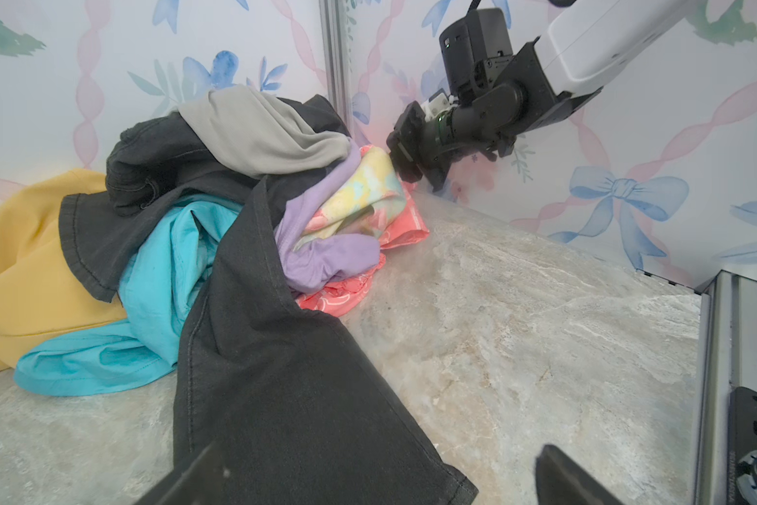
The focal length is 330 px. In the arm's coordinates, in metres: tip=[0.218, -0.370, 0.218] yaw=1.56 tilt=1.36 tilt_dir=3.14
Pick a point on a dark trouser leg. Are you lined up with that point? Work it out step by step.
Dark trouser leg: pixel (296, 405)
Going straight down, the gripper lands: below the picture
Gap right in the picture ≈ -0.083 m
Gap up in the picture ≈ 0.134 m
Picture right, in the arm's axes = (cos(yaw), sin(yaw)) = (cos(1.56), sin(1.56)) = (0.011, 1.000)
Picture up, in the arm's axes = (-sin(yaw), cos(yaw)) = (-1.000, 0.011)
Move = gap right × picture right + gap up × picture up = -0.083 × (0.011, 1.000) + 0.134 × (-1.000, 0.011) = (-0.135, -0.082) m
Target = tip + move = (0.218, -0.370) + (-0.135, -0.082) = (0.083, -0.452) m
Length of the move = √((-0.135)² + (-0.082)²) = 0.158 m
Lined up (within 0.02 m)? 0.158 ≥ 0.02, so no
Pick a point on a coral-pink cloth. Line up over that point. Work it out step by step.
Coral-pink cloth: pixel (342, 300)
Going straight down, the gripper lands: below the picture
Gap right in the picture ≈ -0.046 m
Gap up in the picture ≈ 0.257 m
Picture right, in the arm's axes = (cos(yaw), sin(yaw)) = (cos(1.56), sin(1.56)) = (0.011, 1.000)
Picture up, in the arm's axes = (-sin(yaw), cos(yaw)) = (-1.000, 0.011)
Move = gap right × picture right + gap up × picture up = -0.046 × (0.011, 1.000) + 0.257 × (-1.000, 0.011) = (-0.258, -0.043) m
Target = tip + move = (0.218, -0.370) + (-0.258, -0.043) = (-0.040, -0.413) m
Length of the move = √((-0.258)² + (-0.043)²) = 0.262 m
Lined up already (within 0.02 m)? 0.262 ≥ 0.02, so no
